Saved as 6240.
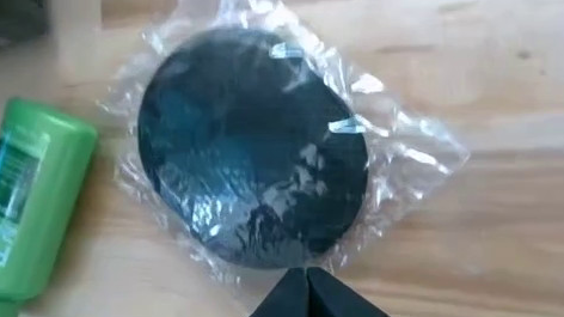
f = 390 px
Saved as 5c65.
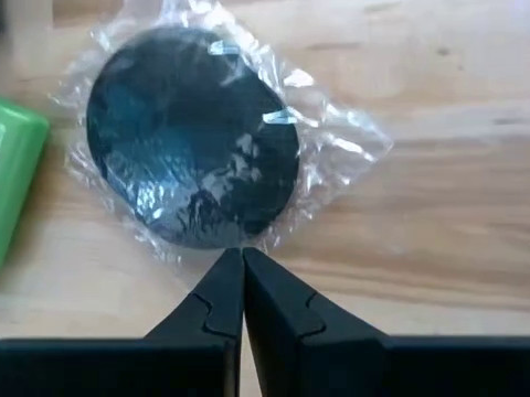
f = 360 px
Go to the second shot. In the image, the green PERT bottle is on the left.
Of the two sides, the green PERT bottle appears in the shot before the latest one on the left.
